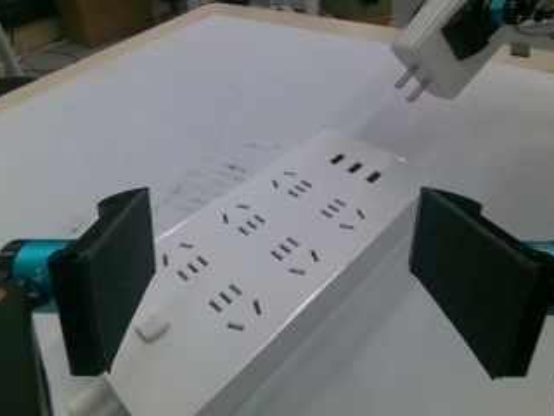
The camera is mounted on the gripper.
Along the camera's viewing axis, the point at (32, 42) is 85.0 inches out.
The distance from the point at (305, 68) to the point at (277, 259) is 12.0 inches.
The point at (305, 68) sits 17.1 inches from the camera.
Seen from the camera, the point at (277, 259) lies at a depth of 7.7 inches.
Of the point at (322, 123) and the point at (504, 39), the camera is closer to the point at (504, 39).
